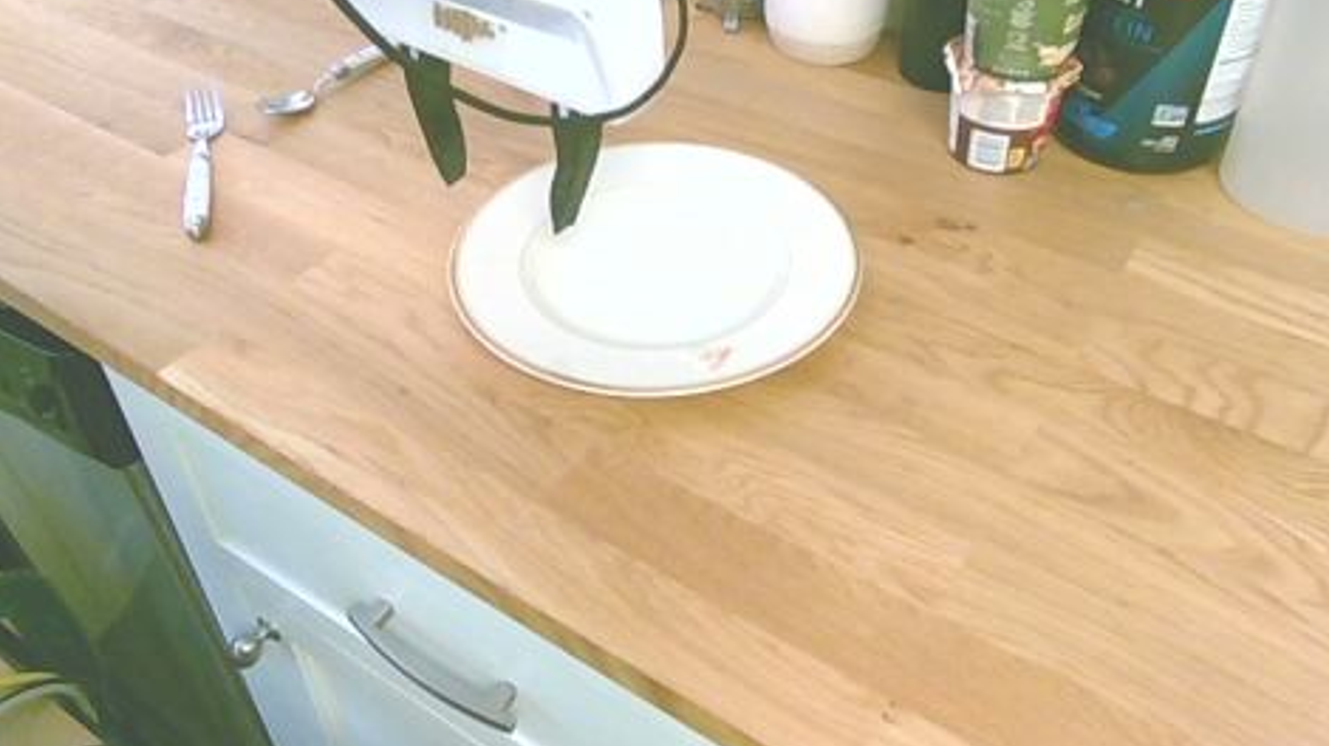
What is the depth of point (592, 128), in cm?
61.0
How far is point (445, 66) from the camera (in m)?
0.641
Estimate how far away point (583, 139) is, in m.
0.609
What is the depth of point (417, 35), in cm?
61.6
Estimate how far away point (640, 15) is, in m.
0.541
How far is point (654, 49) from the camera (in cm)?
55.8
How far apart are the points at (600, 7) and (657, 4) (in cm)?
4.1
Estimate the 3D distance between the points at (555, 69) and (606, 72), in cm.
3.7
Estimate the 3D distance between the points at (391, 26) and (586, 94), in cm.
13.8
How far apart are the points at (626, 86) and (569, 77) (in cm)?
3.5
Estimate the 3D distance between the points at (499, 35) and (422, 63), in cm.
8.0
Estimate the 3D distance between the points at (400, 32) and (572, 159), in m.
0.122
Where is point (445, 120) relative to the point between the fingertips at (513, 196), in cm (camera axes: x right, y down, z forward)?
-3.8, -4.4, -1.7
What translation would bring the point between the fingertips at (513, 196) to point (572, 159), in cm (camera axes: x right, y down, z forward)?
4.2, -1.6, -6.5
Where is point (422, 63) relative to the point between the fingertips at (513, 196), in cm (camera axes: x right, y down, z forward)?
-4.6, -7.3, -3.7
